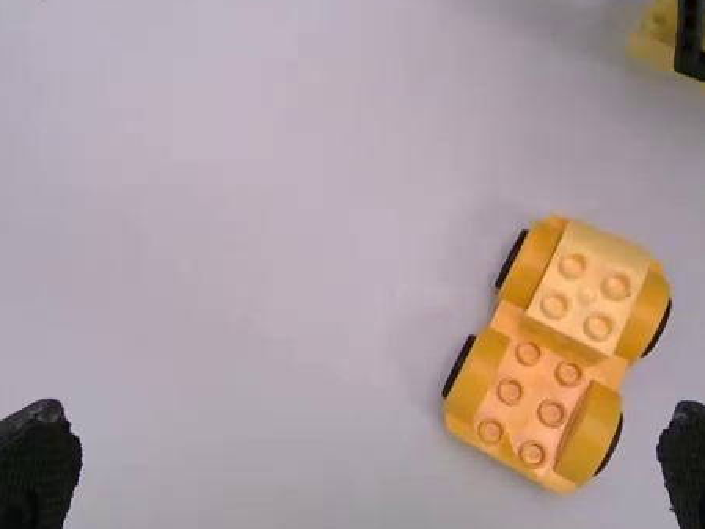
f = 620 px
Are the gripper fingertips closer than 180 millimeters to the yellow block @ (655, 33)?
No.

